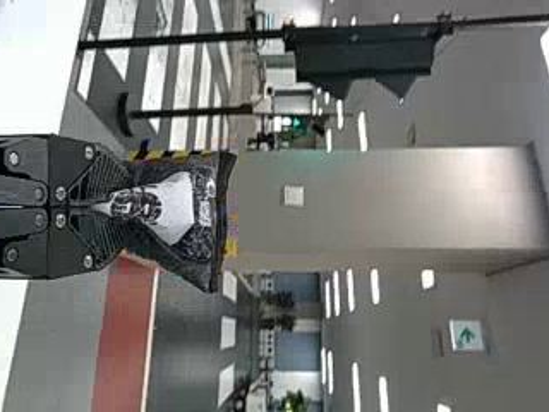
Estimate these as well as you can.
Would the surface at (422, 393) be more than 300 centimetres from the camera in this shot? yes
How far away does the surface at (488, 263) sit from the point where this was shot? Approximately 265.0 centimetres.
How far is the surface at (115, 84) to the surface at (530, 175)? Somewhere around 273.5 centimetres.
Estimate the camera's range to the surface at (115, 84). Around 243.5 centimetres.
